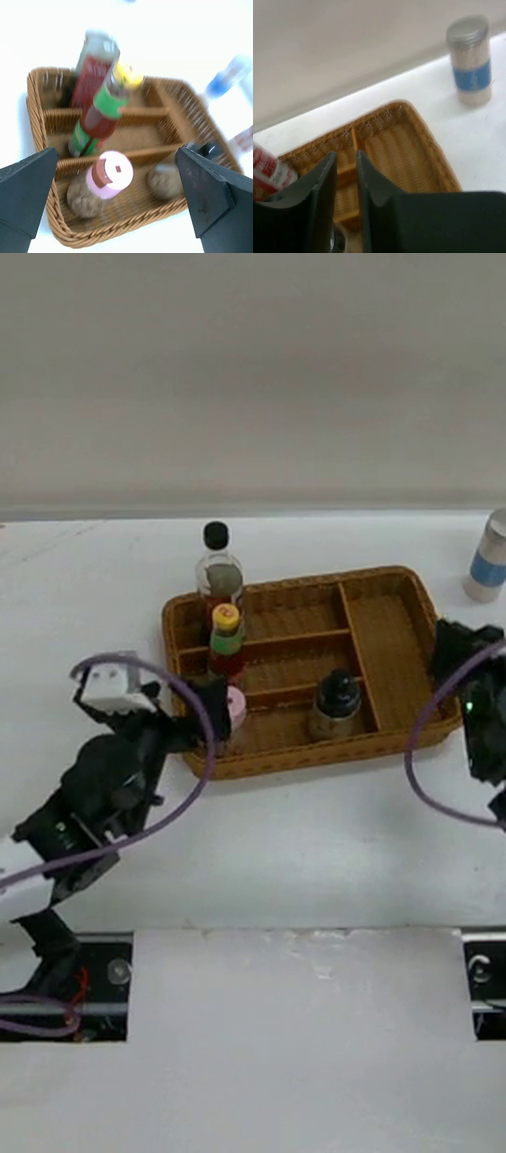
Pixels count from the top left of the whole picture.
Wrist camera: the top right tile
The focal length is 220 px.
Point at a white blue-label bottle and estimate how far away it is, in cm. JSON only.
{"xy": [469, 61], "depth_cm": 34.7}
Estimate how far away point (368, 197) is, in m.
0.072
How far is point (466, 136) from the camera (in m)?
0.385
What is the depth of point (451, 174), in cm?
29.4
